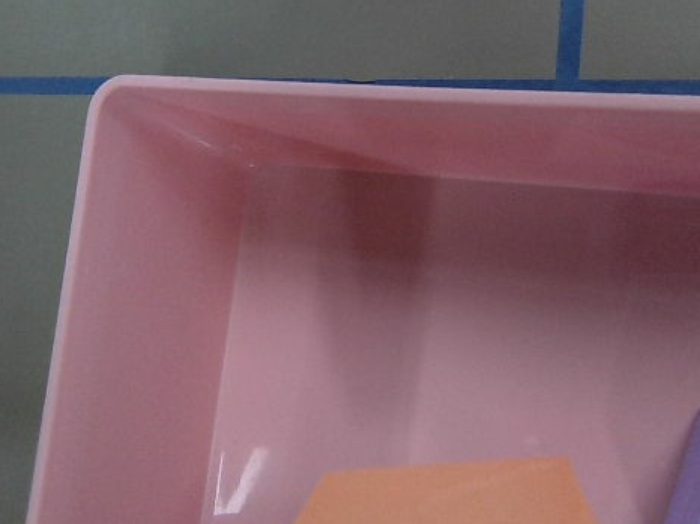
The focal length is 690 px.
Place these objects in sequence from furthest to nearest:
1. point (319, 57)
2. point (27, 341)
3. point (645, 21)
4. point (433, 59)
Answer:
point (27, 341), point (319, 57), point (433, 59), point (645, 21)

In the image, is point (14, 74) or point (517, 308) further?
point (14, 74)

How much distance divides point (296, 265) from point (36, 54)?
0.208 m

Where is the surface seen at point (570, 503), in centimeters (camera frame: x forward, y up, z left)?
(10.9, -3.8, -3.5)

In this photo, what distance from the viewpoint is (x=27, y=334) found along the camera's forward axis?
396 mm

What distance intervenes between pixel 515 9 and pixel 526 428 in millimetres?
184

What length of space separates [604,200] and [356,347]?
0.128m

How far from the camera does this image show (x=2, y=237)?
0.408 metres

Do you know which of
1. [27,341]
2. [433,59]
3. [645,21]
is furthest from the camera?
[27,341]

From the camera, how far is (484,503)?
0.112 meters

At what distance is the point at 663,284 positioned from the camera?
0.274 m

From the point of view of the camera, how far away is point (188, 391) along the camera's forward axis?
327mm

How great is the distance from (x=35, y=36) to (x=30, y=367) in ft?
0.619

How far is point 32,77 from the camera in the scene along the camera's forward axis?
0.406 m

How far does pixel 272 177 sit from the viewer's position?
34.3cm

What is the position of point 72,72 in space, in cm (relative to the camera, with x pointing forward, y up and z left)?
(39.6, 10.6, 15.5)

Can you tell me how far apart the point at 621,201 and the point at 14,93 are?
0.341 metres

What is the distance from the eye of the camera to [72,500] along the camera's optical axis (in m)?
0.270

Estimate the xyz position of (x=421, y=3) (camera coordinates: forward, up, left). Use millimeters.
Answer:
(322, 122, -34)

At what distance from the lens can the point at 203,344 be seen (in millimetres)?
332

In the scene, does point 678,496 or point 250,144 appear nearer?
point 678,496

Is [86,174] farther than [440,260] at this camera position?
No

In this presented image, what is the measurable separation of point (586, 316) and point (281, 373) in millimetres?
144
